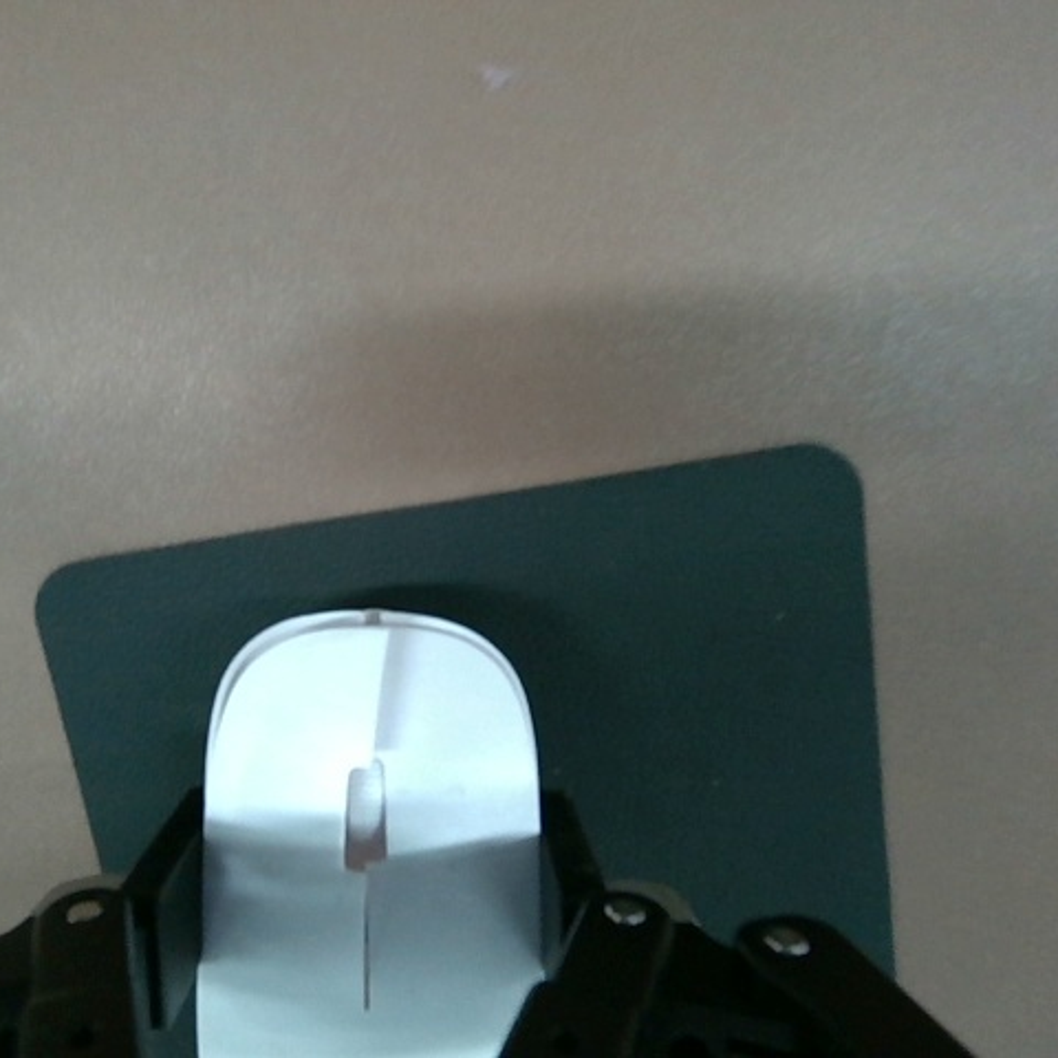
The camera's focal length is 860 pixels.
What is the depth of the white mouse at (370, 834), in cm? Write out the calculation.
Real size ≈ 5.1 cm
Edge pixels: (206, 834), (536, 834)
Size in pixels = 536 - 206 = 330 px
Depth = focal length × real size / size in pixels = 860 × 5.1 / 330 = 13.3 cm
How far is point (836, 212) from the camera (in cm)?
15.4
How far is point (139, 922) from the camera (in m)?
0.119
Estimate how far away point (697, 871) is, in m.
0.176
